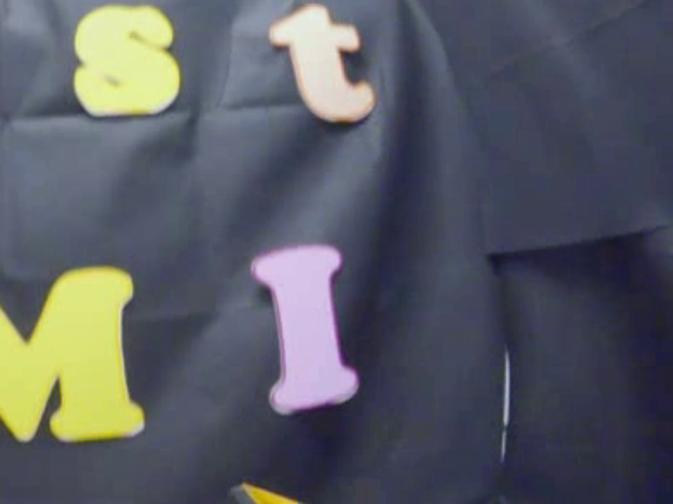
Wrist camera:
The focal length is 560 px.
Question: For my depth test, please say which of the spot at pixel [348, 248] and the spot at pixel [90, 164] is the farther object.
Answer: Farther: the spot at pixel [348, 248]

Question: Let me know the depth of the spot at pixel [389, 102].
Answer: Its depth is about 1060 mm.

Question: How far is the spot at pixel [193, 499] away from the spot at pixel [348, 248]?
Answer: My estimate is 540 mm.

